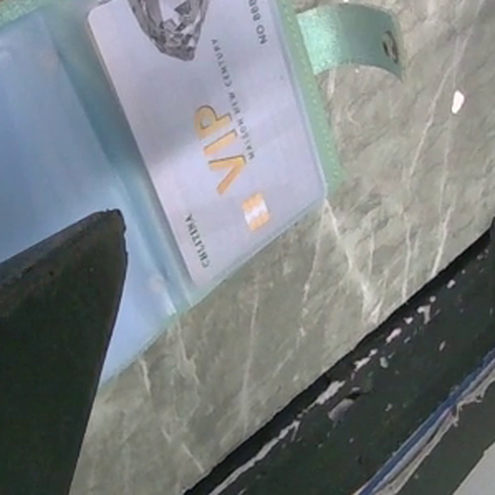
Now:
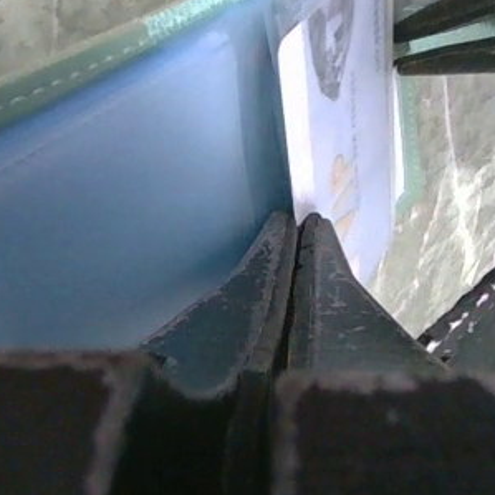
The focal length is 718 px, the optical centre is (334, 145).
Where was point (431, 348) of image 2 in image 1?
[332, 386]
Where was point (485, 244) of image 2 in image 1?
[388, 282]
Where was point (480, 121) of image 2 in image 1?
[359, 169]
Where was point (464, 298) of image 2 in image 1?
[370, 337]
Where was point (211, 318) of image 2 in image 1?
on the gripper
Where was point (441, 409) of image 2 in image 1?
on the gripper
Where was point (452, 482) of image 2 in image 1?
on the gripper
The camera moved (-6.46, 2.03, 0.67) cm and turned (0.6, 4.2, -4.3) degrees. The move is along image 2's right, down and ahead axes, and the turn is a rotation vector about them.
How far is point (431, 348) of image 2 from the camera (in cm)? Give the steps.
In image 1: (332, 386)
Lens distortion: small
Corrected for the turn = (332, 386) rotated by (-0.6, -4.2, 4.3) degrees = (261, 393)
Shift in x = 261 - 431 = -170 px
Pixels from centre = 261 - 334 = -73 px
Depth = (focal length * move right - pixels from centre * move ahead) / shift = (718 * (-6.46) - (-73) * 0.67) / (-170) = (-4638.28 - (-48.91)) / (-170) = -4589.37 / (-170) = 27.0 cm
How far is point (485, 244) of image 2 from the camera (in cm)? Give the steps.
In image 1: (388, 282)
Lens distortion: small
Corrected for the turn = (388, 282) rotated by (-0.6, -4.2, 4.3) degrees = (325, 291)
Shift in x = 325 - 485 = -160 px
Pixels from centre = 325 - 334 = -9 px
Depth = (focal length * move right - pixels from centre * move ahead) / shift = (718 * (-6.46) - (-9) * 0.67) / (-160) = (-4638.28 - (-6.03)) / (-160) = -4632.25 / (-160) = 29.0 cm
